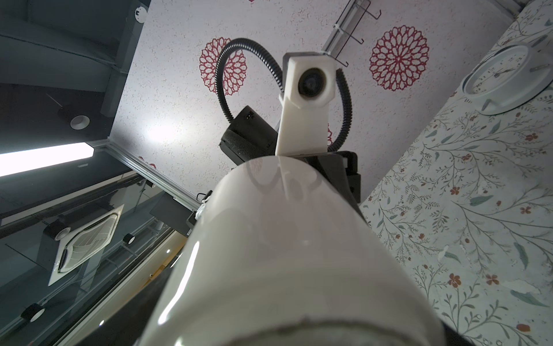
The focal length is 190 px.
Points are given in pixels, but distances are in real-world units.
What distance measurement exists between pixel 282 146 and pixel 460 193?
39.9 centimetres

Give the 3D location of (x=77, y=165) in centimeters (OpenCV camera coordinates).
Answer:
(-65.1, -0.8, 63.8)

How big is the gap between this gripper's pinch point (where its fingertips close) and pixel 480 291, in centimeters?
34.9

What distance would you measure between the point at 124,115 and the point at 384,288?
0.939 m

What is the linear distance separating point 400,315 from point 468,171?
0.478 metres

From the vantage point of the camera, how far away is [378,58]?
599mm

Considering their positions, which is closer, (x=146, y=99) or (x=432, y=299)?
(x=432, y=299)

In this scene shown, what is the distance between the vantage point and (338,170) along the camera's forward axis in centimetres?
15.9

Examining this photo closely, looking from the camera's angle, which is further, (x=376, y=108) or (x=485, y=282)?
(x=376, y=108)

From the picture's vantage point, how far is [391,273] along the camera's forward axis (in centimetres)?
6.1

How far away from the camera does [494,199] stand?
310 mm

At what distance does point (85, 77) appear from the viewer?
1954mm

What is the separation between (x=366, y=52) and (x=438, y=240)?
1.710ft

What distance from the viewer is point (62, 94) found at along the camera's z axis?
1.858m

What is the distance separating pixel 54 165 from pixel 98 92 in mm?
2220

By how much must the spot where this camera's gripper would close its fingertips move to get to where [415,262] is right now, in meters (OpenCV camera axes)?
(0.271, 0.118, 0.276)

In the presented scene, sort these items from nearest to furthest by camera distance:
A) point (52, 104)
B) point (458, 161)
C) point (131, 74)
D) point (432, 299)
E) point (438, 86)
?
point (432, 299), point (458, 161), point (438, 86), point (131, 74), point (52, 104)

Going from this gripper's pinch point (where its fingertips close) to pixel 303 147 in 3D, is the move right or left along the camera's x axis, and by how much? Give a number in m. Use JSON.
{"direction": "right", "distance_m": 0.027}

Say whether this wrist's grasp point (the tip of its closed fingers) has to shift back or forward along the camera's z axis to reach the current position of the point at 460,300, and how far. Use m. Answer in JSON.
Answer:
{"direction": "forward", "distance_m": 0.186}

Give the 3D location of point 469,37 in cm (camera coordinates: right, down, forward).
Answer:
(57.1, -36.0, 56.5)

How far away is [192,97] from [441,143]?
0.760 meters

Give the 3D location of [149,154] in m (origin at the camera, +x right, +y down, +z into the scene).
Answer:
(-0.496, -0.052, 0.766)

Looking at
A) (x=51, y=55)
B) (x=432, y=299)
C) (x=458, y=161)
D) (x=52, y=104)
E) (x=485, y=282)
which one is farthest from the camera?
(x=52, y=104)

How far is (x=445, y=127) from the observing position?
0.496 m

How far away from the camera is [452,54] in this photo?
0.579 meters

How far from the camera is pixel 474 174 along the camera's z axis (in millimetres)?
361
